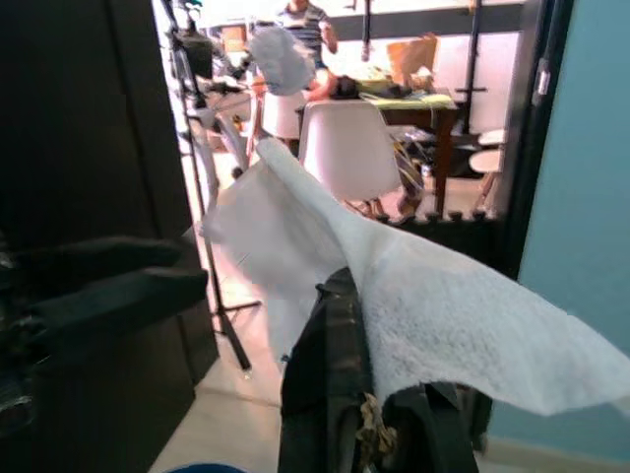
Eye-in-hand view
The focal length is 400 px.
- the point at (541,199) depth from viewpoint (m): 0.690
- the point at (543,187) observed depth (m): 0.681
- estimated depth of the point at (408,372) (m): 0.062
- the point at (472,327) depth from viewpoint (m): 0.062
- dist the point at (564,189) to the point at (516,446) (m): 0.628
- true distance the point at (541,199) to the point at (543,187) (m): 0.022
